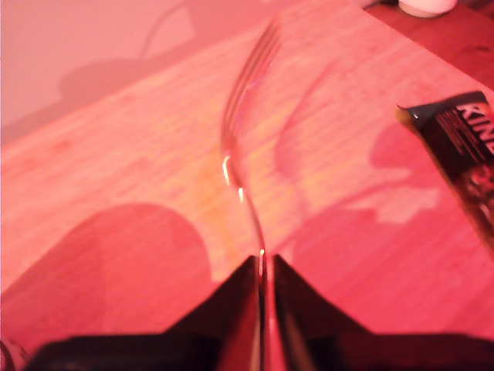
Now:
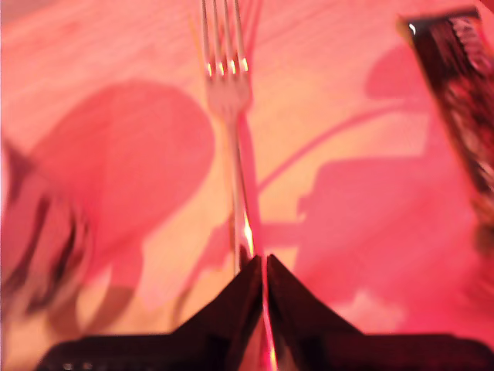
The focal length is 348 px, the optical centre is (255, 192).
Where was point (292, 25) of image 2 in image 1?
[289, 126]
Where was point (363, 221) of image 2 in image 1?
hidden
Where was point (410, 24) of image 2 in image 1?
[412, 114]
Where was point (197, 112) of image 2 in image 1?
[191, 224]
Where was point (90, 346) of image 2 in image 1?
on the gripper
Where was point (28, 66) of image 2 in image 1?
[15, 188]
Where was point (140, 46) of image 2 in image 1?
[132, 160]
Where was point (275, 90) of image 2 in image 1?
[275, 193]
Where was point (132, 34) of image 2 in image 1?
[125, 148]
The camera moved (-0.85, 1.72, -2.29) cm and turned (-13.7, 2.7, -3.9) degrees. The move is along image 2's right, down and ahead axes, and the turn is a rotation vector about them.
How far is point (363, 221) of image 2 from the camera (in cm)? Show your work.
Same point in image 1: hidden, so can't triangulate
Depth ≈ 18.3 cm
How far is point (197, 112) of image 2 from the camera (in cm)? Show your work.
Same point in image 1: (191, 224)
Lens distortion: small
Without the rotation = (191, 224) rotated by (13.7, -2.7, 3.9) degrees = (174, 135)
Disparity in x = 174 - 197 = -23 px
Pixels from centre = 174 - 255 = -81 px
Depth = (focal length × move right - pixels from centre × move ahead) / disparity = (348 × (-0.85) - (-81) × (-2.29)) / (-23) = (-295.8 - 185.49) / (-23) = -481.29 / (-23) = 20.9 cm
